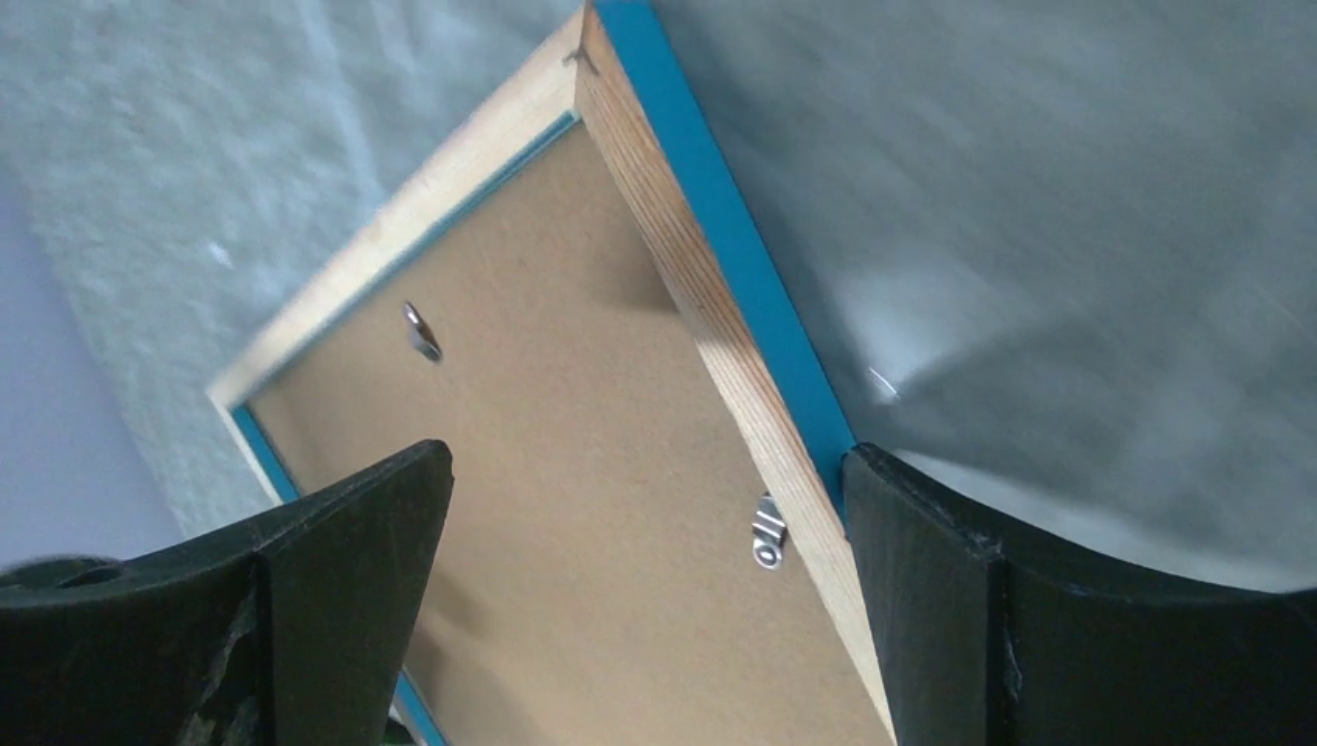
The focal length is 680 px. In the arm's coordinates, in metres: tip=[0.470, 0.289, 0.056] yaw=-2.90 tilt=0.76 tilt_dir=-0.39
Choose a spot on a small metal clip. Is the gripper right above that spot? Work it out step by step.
Small metal clip: pixel (771, 527)
Where the gripper would land: (719, 404)
Error right in the picture ≈ 0.016 m
Error up in the picture ≈ -0.032 m
Picture right, in the arm's axes = (cos(yaw), sin(yaw)) = (cos(-2.90), sin(-2.90)) = (-0.971, -0.239)
Picture up, in the arm's axes = (-sin(yaw), cos(yaw)) = (0.239, -0.971)
Move = error right * picture right + error up * picture up = 0.016 * (-0.971, -0.239) + (-0.032) * (0.239, -0.971) = (-0.023, 0.027) m
New position = tip + move = (0.470, 0.289) + (-0.023, 0.027) = (0.447, 0.316) m
Length of the move = sqrt((-0.023)^2 + 0.027^2) = 0.035 m
Lined up (within 0.02 m)? 0.035 >= 0.02, so no
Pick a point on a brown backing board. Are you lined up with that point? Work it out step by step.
Brown backing board: pixel (611, 633)
Where the gripper would land: (719, 404)
Error right in the picture ≈ -0.045 m
Error up in the picture ≈ -0.111 m
Picture right, in the arm's axes = (cos(yaw), sin(yaw)) = (cos(-2.90), sin(-2.90)) = (-0.971, -0.239)
Picture up, in the arm's axes = (-sin(yaw), cos(yaw)) = (0.239, -0.971)
Move = error right * picture right + error up * picture up = -0.045 * (-0.971, -0.239) + (-0.111) * (0.239, -0.971) = (0.017, 0.119) m
New position = tip + move = (0.470, 0.289) + (0.017, 0.119) = (0.487, 0.408) m
Length of the move = sqrt(0.017^2 + 0.119^2) = 0.120 m
Lined up (within 0.02 m)? 0.120 >= 0.02, so no
